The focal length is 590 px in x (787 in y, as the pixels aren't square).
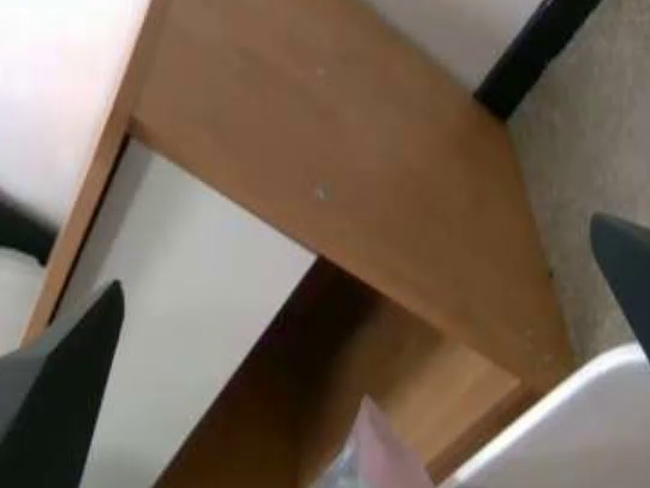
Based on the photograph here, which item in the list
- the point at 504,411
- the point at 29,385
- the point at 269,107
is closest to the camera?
the point at 29,385

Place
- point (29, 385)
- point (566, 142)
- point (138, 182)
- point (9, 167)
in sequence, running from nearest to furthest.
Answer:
point (29, 385), point (138, 182), point (566, 142), point (9, 167)

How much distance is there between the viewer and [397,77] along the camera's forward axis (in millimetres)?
613

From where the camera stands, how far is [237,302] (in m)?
0.453

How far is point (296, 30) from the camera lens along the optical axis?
1.747ft

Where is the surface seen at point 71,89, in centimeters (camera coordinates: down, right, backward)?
(-14.8, -32.4, -73.1)

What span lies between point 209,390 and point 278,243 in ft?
0.488

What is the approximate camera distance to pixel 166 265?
42.9cm

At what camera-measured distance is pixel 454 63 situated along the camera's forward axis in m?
0.704

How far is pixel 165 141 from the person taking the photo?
1.215ft

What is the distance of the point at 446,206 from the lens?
1.795 ft

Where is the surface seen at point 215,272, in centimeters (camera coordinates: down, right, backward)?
(1.5, -8.1, -43.5)

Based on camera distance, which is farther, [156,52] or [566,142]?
[566,142]

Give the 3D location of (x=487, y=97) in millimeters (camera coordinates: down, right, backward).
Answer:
(-138, 204, -725)

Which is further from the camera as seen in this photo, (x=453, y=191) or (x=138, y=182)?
(x=453, y=191)

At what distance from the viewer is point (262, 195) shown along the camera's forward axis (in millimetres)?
401

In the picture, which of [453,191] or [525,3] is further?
[525,3]

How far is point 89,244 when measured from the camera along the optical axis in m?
0.417

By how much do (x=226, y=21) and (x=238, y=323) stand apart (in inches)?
7.31

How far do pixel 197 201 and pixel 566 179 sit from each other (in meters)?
0.418

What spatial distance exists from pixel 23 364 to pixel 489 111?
696 mm

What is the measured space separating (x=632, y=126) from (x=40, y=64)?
2.231 feet

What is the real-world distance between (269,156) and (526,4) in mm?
396
